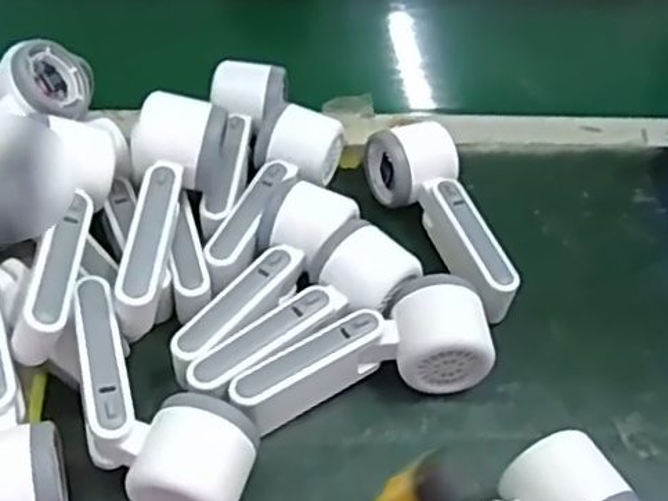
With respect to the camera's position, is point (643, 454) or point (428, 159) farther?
point (428, 159)

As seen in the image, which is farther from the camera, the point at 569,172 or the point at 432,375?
the point at 569,172

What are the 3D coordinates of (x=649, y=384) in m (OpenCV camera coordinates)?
(0.205, 0.087, 0.531)

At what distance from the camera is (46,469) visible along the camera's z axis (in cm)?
39.8

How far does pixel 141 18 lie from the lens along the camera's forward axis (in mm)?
1091

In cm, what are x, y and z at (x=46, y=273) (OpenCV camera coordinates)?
(-16.0, 1.3, 44.6)

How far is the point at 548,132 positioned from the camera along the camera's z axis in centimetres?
70.6

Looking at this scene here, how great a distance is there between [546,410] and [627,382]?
62 mm

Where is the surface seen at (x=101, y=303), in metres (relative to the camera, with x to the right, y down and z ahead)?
(-0.134, 0.031, 0.461)

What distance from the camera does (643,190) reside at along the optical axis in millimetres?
662

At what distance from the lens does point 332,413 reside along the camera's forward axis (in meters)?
0.497

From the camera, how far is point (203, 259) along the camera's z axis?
521 mm

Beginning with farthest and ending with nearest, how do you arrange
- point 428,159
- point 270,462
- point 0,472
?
point 428,159 → point 270,462 → point 0,472

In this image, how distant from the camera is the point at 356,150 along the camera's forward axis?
25.66 inches

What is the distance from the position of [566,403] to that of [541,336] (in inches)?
2.04

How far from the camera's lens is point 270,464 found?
18.53 inches

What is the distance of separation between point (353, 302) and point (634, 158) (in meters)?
0.317

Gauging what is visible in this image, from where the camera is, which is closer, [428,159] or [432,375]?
[432,375]

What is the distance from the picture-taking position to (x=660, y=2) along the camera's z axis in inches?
50.65

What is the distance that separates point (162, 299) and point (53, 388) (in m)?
0.085

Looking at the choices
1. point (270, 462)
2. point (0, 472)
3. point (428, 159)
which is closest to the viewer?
point (0, 472)

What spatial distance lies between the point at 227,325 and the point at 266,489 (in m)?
0.098

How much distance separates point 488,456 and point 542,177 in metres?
0.262
